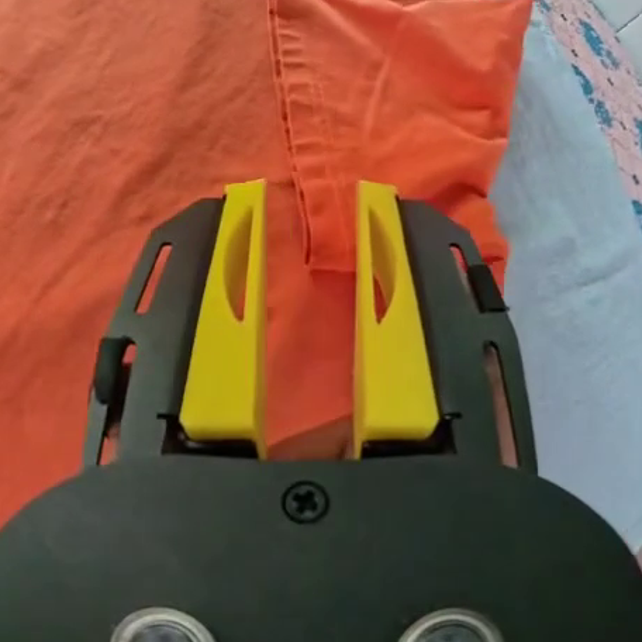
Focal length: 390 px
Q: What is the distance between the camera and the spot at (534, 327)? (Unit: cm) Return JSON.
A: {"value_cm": 23}
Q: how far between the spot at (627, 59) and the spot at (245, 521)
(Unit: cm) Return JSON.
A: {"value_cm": 69}
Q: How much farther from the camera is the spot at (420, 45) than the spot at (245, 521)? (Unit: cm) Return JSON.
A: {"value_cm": 16}
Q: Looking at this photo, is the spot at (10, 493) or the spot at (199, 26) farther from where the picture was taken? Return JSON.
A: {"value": "spot at (199, 26)"}
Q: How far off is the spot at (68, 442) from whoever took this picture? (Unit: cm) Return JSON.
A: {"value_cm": 13}
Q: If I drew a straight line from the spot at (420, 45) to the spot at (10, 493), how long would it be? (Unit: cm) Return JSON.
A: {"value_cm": 33}
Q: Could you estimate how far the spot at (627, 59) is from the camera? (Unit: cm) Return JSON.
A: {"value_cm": 39}
